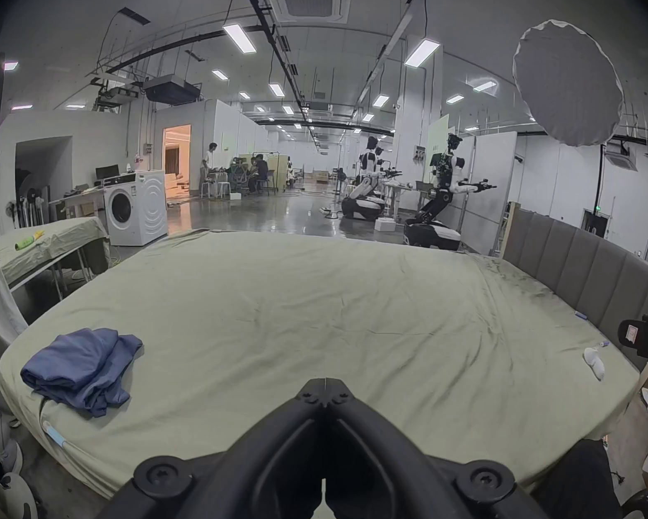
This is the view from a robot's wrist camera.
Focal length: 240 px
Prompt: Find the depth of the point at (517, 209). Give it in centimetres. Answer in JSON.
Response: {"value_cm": 110.2}

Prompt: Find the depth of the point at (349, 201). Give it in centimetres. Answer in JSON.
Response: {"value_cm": 419.8}

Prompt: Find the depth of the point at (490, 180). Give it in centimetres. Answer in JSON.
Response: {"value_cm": 258.7}

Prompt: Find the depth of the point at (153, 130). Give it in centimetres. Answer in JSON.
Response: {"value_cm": 556.2}

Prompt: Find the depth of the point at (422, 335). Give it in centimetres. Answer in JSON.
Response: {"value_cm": 48.1}

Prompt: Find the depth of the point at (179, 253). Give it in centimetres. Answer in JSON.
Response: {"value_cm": 84.1}

